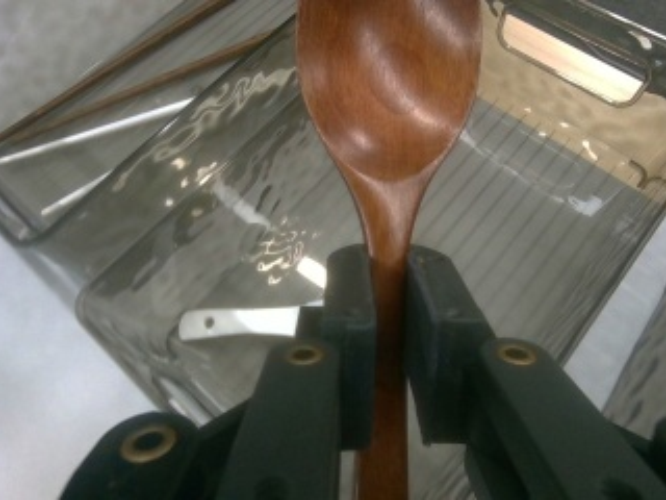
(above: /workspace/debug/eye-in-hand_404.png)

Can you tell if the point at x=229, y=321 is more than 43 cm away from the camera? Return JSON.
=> {"estimate": false}
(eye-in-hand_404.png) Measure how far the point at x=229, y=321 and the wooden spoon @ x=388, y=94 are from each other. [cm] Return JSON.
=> {"estimate_cm": 17.1}
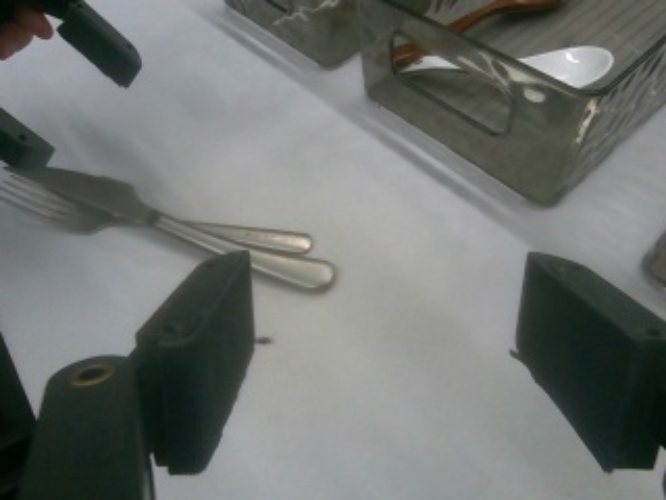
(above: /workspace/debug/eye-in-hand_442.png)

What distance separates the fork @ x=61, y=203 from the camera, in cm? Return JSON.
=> {"estimate_cm": 28.2}
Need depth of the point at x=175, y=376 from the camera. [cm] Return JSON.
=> {"estimate_cm": 6.6}
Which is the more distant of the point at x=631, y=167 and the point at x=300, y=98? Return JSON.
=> {"estimate": "point at x=300, y=98"}
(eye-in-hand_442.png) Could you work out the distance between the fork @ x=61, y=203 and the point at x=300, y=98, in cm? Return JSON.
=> {"estimate_cm": 16.9}
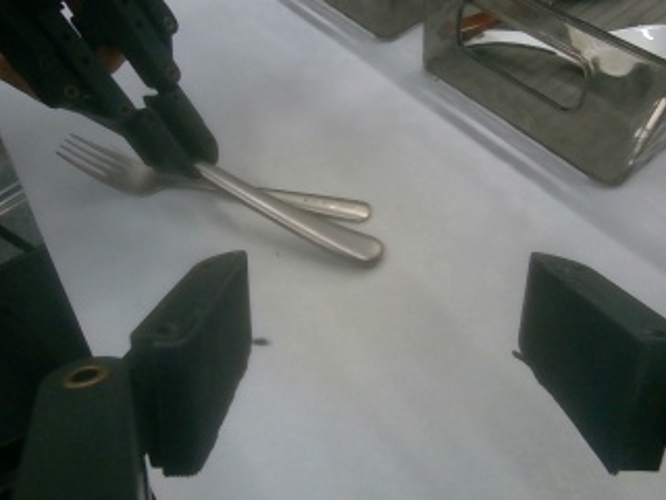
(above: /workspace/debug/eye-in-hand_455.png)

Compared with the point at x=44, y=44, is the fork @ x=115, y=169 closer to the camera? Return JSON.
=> {"estimate": false}
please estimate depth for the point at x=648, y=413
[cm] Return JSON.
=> {"estimate_cm": 6.9}
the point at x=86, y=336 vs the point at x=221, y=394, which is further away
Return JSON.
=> {"estimate": "point at x=86, y=336"}
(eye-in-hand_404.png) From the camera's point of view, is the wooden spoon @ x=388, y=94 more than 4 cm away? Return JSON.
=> {"estimate": true}
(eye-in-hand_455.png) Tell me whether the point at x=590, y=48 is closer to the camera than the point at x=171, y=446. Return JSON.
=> {"estimate": false}
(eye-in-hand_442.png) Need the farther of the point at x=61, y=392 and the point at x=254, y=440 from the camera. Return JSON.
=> {"estimate": "point at x=254, y=440"}
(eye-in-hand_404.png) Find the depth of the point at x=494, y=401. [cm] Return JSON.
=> {"estimate_cm": 6.0}
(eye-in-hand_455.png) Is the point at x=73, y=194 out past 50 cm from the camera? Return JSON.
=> {"estimate": false}
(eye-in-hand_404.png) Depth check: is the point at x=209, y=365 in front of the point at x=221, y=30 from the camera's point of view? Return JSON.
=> {"estimate": true}
